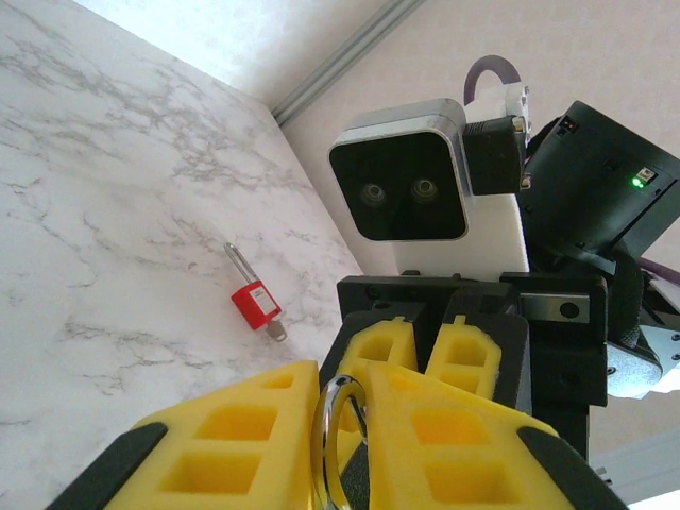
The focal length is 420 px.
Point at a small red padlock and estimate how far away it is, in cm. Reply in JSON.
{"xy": [253, 300], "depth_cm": 44.0}
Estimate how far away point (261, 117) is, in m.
0.830
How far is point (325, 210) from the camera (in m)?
0.823
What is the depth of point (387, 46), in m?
0.834
